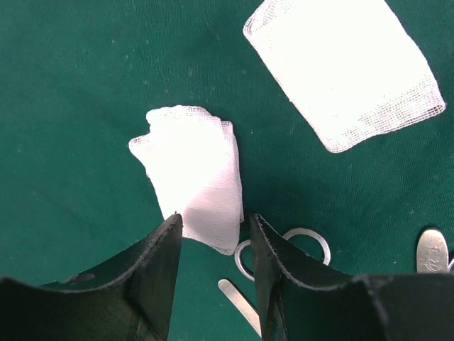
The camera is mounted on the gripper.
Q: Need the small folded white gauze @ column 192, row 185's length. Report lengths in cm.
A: Estimated 7.2 cm.
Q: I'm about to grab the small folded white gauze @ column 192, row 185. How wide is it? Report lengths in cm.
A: My estimate is 4.8 cm.
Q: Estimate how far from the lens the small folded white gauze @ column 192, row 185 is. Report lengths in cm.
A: Roughly 14.4 cm from the viewpoint.
